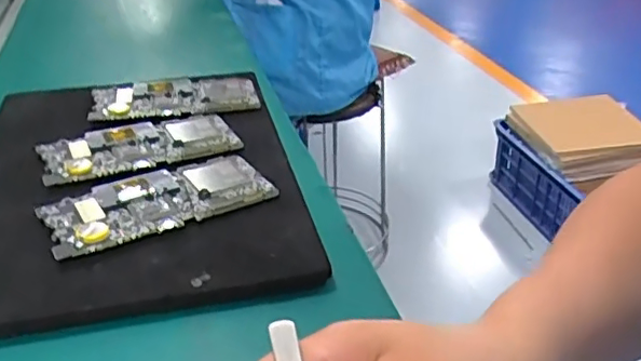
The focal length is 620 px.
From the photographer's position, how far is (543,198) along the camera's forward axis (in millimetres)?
1473

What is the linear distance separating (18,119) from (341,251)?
1.098ft

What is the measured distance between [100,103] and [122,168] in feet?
0.399

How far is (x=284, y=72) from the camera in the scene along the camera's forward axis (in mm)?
1067

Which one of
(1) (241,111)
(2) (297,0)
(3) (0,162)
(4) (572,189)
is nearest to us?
(3) (0,162)

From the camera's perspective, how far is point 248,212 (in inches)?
16.81

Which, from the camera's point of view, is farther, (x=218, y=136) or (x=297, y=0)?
(x=297, y=0)

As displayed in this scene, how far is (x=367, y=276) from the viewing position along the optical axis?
38.9 centimetres

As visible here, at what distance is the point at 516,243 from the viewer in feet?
4.788

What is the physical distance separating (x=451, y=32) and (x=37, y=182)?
2161 mm

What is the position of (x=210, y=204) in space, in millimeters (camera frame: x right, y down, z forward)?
(-76, 17, 429)

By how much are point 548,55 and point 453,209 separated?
2.549 feet

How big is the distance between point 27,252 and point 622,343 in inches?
13.67

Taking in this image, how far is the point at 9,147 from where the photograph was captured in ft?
1.660

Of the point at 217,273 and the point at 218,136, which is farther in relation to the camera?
the point at 218,136

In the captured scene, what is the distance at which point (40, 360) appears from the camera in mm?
324

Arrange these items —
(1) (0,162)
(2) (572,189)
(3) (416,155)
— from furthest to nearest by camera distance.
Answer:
(3) (416,155) → (2) (572,189) → (1) (0,162)

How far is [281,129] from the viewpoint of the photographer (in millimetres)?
550

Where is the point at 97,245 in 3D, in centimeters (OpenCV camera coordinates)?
(-14.0, 4.1, 38.7)

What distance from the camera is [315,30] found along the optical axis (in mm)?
1067

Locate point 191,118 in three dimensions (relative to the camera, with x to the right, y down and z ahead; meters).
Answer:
(-0.114, -0.055, 0.545)

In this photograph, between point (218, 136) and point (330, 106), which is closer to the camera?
point (218, 136)

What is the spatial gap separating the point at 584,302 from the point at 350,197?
1285 millimetres
